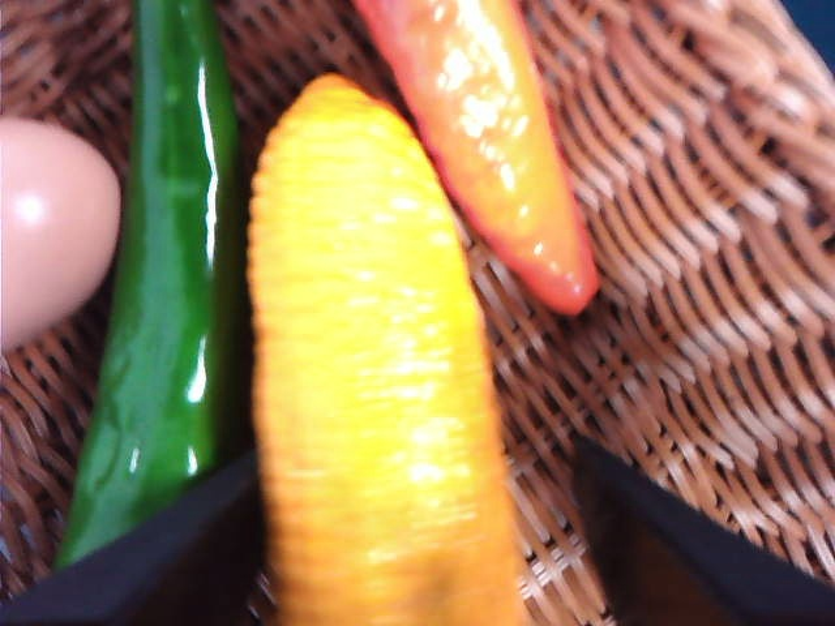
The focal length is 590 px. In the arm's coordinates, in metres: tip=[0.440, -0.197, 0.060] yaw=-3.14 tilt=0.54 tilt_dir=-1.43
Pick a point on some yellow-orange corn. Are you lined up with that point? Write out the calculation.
Yellow-orange corn: at (372, 393)
Going straight down, the gripper lands at: (432, 455)
Offset right in the picture ≈ -0.008 m
Offset up in the picture ≈ 0.012 m
Picture right, in the arm's axes = (cos(yaw), sin(yaw)) = (cos(-3.14), sin(-3.14)) = (-1.000, -0.002)
Picture up, in the arm's axes = (-sin(yaw), cos(yaw)) = (0.002, -1.000)
Move = offset right * picture right + offset up * picture up = -0.008 * (-1.000, -0.002) + 0.012 * (0.002, -1.000) = (0.008, -0.012) m
New position = tip + move = (0.440, -0.197) + (0.008, -0.012) = (0.448, -0.209) m
Distance to move = sqrt(0.008^2 + (-0.012)^2) = 0.014 m
Lined up (within 0.02 m)? 0.014 < 0.02, so yes
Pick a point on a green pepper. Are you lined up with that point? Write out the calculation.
Green pepper: at (163, 288)
Going straight down, the gripper lands at: (432, 455)
Offset right in the picture ≈ -0.052 m
Offset up in the picture ≈ 0.033 m
Picture right, in the arm's axes = (cos(yaw), sin(yaw)) = (cos(-3.14), sin(-3.14)) = (-1.000, -0.002)
Picture up, in the arm's axes = (-sin(yaw), cos(yaw)) = (0.002, -1.000)
Move = offset right * picture right + offset up * picture up = -0.052 * (-1.000, -0.002) + 0.033 * (0.002, -1.000) = (0.052, -0.033) m
New position = tip + move = (0.440, -0.197) + (0.052, -0.033) = (0.492, -0.230) m
Distance to move = sqrt(0.052^2 + (-0.033)^2) = 0.062 m
Lined up (within 0.02 m)? 0.062 >= 0.02, so no
